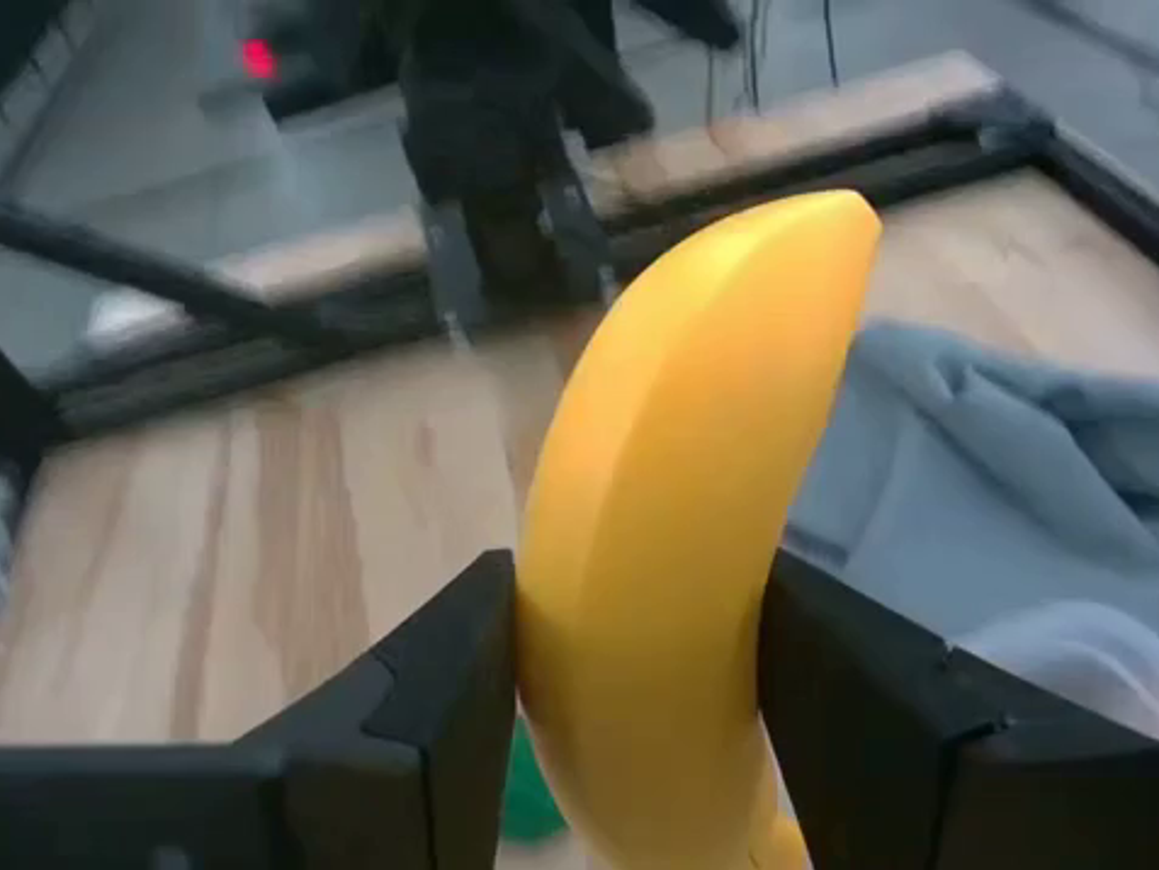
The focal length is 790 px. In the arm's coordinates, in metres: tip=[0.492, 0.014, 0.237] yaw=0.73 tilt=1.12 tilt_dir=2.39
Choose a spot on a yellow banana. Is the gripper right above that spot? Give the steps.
Yellow banana: pixel (688, 560)
Spot straight below the gripper: (633, 576)
Offset right in the image ≈ 0.007 m
Offset up in the image ≈ -0.010 m, ignoring height (the point only appears above the landing spot because of the viewpoint)
Image right, in the arm's axes = (cos(yaw), sin(yaw)) = (cos(0.73), sin(0.73)) = (0.745, 0.667)
Image up, in the arm's axes = (-sin(yaw), cos(yaw)) = (-0.667, 0.745)
Move = offset right * image right + offset up * image up = 0.007 * (0.745, 0.667) + (-0.010) * (-0.667, 0.745) = (0.012, -0.003) m
Target = tip + move = (0.492, 0.014) + (0.012, -0.003) = (0.504, 0.011) m
Length of the move = sqrt(0.012^2 + (-0.003)^2) = 0.012 m
Lined up (within 0.02 m)? 0.012 < 0.02, so yes
